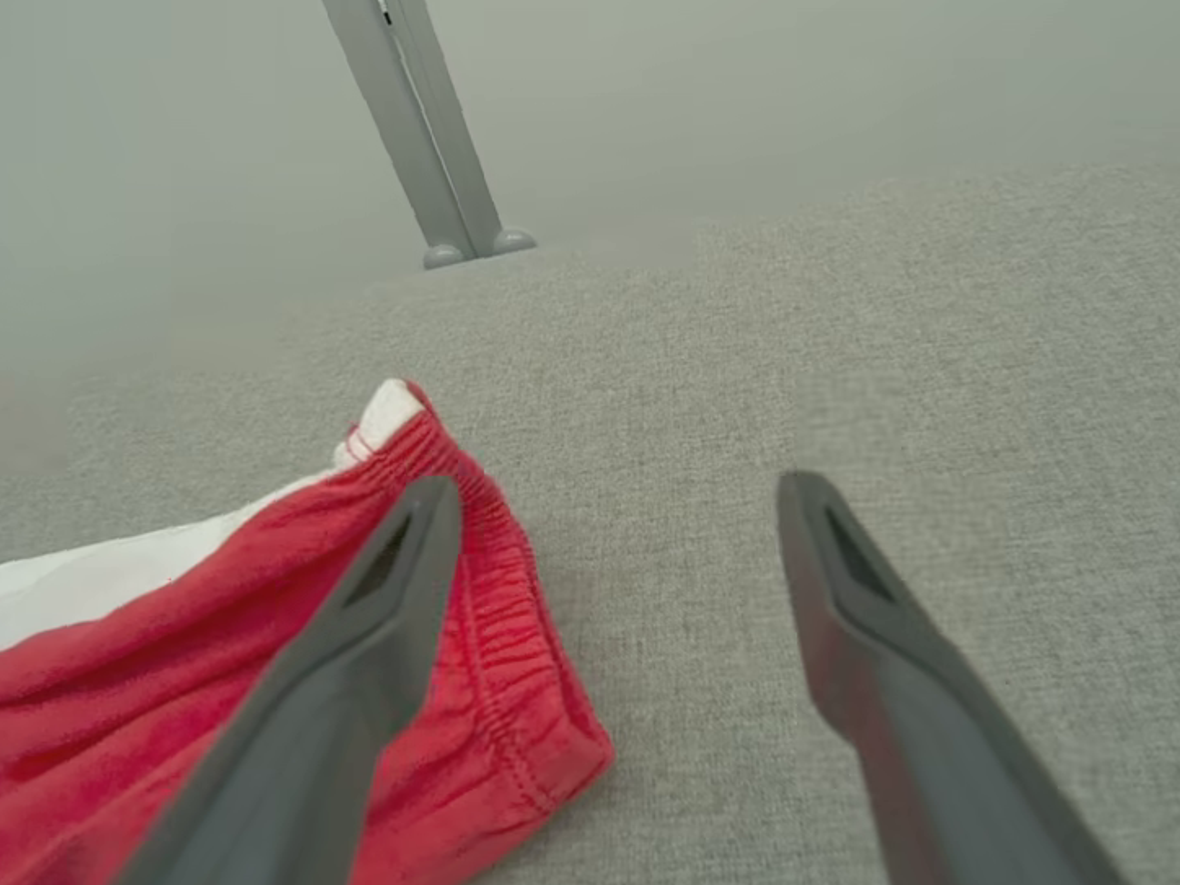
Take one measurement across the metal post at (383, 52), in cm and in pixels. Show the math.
Actual span ≈ 7.2 cm
Opposite edges: (350, 66), (433, 33)
Span in pixels = sqrt((433 - 350)^2 + (66 - 33)^2) = 89 px
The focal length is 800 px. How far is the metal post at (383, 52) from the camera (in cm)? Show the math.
Depth = focal length * actual span / span in pixels = 800 * 7.2 / 89 = 64.7 cm
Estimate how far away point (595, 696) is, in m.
0.192
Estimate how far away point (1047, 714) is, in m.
0.165
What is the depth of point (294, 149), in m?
0.675
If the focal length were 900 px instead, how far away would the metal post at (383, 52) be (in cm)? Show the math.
Depth = focal length * actual span / span in pixels = 900 * 7.2 / 89 = 72.8 cm
